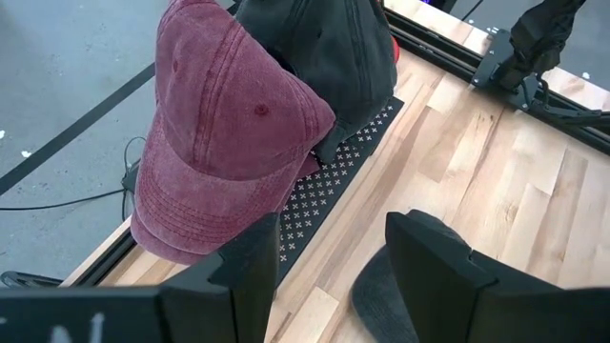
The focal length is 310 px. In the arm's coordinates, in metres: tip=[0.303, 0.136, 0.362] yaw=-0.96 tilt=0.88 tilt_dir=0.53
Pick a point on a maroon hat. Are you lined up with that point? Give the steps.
Maroon hat: pixel (242, 120)
Going straight down, the gripper lands at: (291, 323)
Offset right in the image ≈ -0.049 m
Offset up in the image ≈ 0.096 m
Image right, in the arm's axes = (cos(yaw), sin(yaw)) = (cos(-0.96), sin(-0.96)) = (0.574, -0.819)
Image up, in the arm's axes = (-sin(yaw), cos(yaw)) = (0.819, 0.574)
Move = offset right × image right + offset up × image up = -0.049 × (0.574, -0.819) + 0.096 × (0.819, 0.574) = (0.050, 0.095) m
Goal = tip + move = (0.303, 0.136) + (0.050, 0.095) = (0.353, 0.231) m
Length of the move = √(0.050² + 0.095²) = 0.107 m
Lined up (within 0.02 m)? 0.107 ≥ 0.02, so no
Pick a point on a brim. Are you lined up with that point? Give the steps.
Brim: pixel (197, 208)
Going straight down, the gripper lands at: (291, 323)
Offset right in the image ≈ -0.091 m
Offset up in the image ≈ 0.069 m
Image right, in the arm's axes = (cos(yaw), sin(yaw)) = (cos(-0.96), sin(-0.96)) = (0.574, -0.819)
Image up, in the arm's axes = (-sin(yaw), cos(yaw)) = (0.819, 0.574)
Move = offset right × image right + offset up × image up = -0.091 × (0.574, -0.819) + 0.069 × (0.819, 0.574) = (0.004, 0.114) m
Goal = tip + move = (0.303, 0.136) + (0.004, 0.114) = (0.307, 0.250) m
Length of the move = √(0.004² + 0.114²) = 0.114 m
Lined up (within 0.02 m)? 0.114 ≥ 0.02, so no
